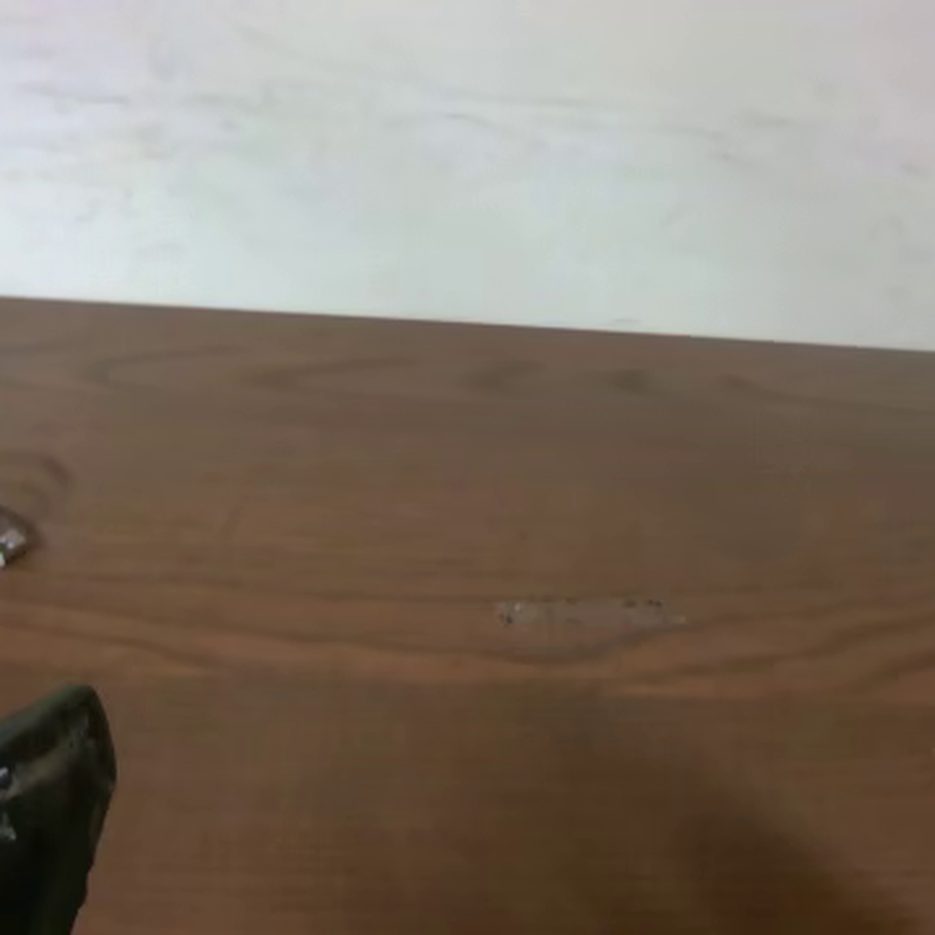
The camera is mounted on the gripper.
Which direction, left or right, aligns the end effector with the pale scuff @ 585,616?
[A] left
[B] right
B
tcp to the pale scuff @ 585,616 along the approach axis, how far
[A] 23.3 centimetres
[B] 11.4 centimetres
A
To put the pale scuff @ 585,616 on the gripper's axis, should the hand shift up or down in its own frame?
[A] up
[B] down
B
